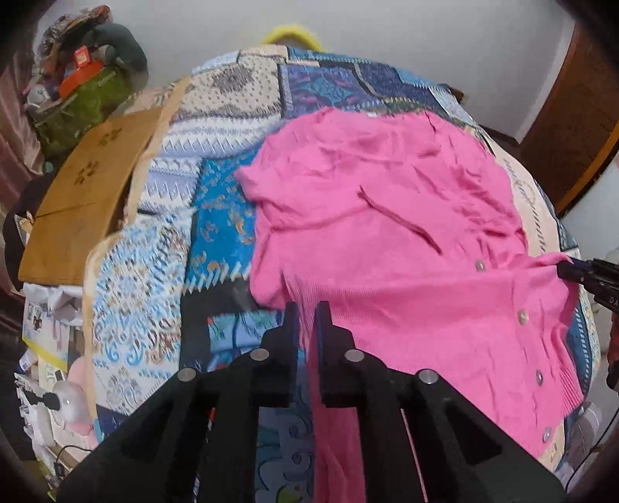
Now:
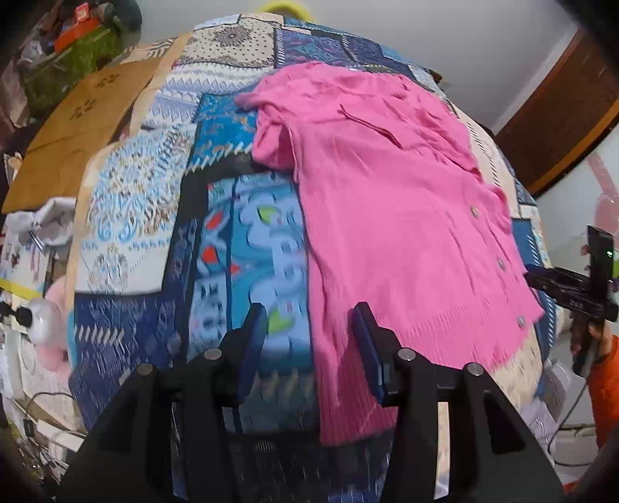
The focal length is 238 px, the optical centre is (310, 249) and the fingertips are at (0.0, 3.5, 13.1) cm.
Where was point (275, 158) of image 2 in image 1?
[278, 301]
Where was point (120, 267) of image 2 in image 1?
[134, 392]
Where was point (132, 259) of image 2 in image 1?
[144, 386]
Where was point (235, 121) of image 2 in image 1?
[231, 221]
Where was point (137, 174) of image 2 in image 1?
[134, 287]
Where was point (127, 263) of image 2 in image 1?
[140, 389]
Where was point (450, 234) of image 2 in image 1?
[486, 380]
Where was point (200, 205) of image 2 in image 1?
[202, 343]
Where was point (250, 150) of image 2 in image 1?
[249, 276]
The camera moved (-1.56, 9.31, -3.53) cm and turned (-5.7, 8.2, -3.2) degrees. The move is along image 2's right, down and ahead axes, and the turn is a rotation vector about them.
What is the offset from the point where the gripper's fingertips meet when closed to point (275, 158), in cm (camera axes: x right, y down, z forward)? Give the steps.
Match in image 1: (278, 301)
Lens distortion: small
Corrected for the turn = (278, 301) rotated by (5.7, -8.2, 3.2) degrees = (241, 275)
Disparity in y = 275 - 158 = 117 px
Pixels from centre = 275 - 249 = 26 px
Depth = (focal length * move down - pixels from centre * move ahead) / disparity = (238 * 9.31 - 26 * (-3.53)) / 117 = (2215.78 - (-91.78)) / 117 = 2307.56 / 117 = 19.7 cm
Right of the camera: about -3.1 cm
Down from the camera: about -8.0 cm
From the fingertips = (right, down, depth) - fingertips = (-3.1, -8.0, 19.7) - (0.0, 3.5, 13.1) = (-3.1, -11.5, 6.6) cm
Would the fingertips close on that exact spot? no
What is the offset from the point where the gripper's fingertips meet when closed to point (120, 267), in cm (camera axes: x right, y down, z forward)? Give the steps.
Match in image 1: (134, 392)
Lens distortion: too large to triangulate
Estimated depth: about 16.6 cm
Right of the camera: about -17.4 cm
Down from the camera: about 1.7 cm
From the fingertips = (right, down, depth) - fingertips = (-17.4, 1.7, 16.6) - (0.0, 3.5, 13.1) = (-17.4, -1.8, 3.5) cm
Would the fingertips close on that exact spot? no
